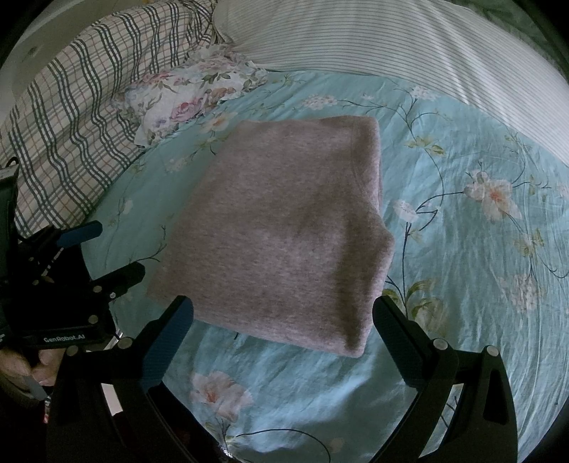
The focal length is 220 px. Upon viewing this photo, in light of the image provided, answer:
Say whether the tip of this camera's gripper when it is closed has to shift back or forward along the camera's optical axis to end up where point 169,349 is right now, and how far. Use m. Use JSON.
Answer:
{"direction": "back", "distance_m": 0.052}

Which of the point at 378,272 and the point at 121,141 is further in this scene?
the point at 121,141

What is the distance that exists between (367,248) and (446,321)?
0.364 ft

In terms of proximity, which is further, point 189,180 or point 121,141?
point 121,141

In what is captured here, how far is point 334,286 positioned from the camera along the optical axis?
0.166 metres

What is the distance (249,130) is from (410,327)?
327 mm

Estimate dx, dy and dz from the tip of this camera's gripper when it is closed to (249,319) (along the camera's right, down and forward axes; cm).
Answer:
(-2.7, 3.1, 3.7)

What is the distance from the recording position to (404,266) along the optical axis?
0.201m

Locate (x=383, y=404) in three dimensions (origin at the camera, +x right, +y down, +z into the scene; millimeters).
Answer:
(84, 139, 126)

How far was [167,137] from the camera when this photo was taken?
1.646 feet

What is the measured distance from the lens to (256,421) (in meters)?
0.142

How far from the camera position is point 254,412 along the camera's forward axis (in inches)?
5.77

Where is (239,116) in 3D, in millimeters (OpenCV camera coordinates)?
(-99, -279, 459)

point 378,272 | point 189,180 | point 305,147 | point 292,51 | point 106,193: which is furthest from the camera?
point 292,51

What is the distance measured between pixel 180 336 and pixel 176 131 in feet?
1.943

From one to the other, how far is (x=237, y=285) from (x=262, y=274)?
0.024m

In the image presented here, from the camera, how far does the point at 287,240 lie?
194 mm

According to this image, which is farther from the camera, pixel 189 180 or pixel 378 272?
pixel 189 180

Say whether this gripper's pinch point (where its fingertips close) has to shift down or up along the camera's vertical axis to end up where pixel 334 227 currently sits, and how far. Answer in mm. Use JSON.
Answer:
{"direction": "up", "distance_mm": 43}

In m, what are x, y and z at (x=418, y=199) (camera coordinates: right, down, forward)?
(0.178, -0.046, 0.244)

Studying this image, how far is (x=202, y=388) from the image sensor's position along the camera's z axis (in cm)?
16.5

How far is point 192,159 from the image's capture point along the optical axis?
40.1cm

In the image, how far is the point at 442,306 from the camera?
159 millimetres

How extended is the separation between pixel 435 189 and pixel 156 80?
72.6 centimetres

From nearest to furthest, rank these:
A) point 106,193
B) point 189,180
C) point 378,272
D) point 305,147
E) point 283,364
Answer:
point 378,272
point 283,364
point 305,147
point 189,180
point 106,193

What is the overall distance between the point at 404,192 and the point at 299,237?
0.551 ft

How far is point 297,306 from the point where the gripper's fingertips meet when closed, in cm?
4.2
